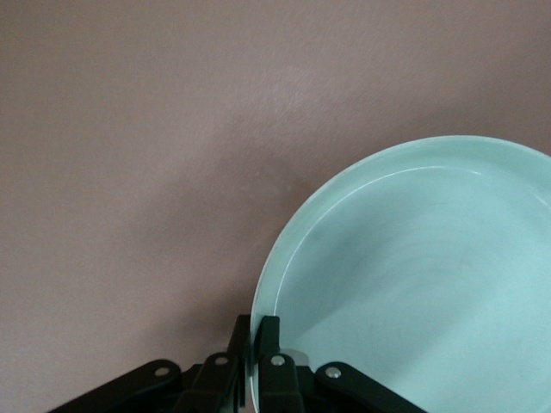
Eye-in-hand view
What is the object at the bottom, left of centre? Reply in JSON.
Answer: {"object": "black gripper"}
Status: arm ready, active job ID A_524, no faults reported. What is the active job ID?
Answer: The active job ID is A_524.
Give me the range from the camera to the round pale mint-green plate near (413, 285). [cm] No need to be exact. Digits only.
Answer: 16
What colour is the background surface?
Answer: The background surface is a brownish pink.
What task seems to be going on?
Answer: Gripping a dish by its rim
